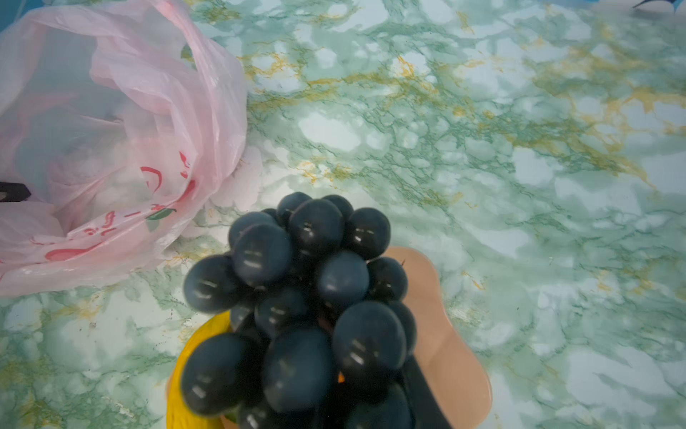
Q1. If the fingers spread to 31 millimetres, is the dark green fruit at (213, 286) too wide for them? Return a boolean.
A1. false

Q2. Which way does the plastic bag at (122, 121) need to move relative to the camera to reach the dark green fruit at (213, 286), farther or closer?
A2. closer

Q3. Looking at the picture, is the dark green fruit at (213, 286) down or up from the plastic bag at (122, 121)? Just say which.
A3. down

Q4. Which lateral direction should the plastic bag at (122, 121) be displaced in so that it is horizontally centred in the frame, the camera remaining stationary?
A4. right

